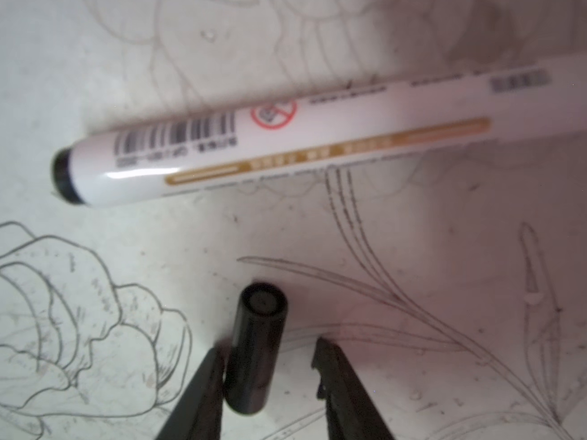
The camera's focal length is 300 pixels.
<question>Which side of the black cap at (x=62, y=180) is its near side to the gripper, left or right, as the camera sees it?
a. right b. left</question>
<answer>a</answer>
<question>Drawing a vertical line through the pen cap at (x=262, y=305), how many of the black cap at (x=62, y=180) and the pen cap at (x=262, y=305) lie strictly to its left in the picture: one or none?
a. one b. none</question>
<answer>a</answer>
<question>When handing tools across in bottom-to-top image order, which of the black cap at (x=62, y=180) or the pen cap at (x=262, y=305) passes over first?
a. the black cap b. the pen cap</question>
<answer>b</answer>
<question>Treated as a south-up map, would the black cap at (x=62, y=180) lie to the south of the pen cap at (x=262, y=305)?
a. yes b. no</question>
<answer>a</answer>
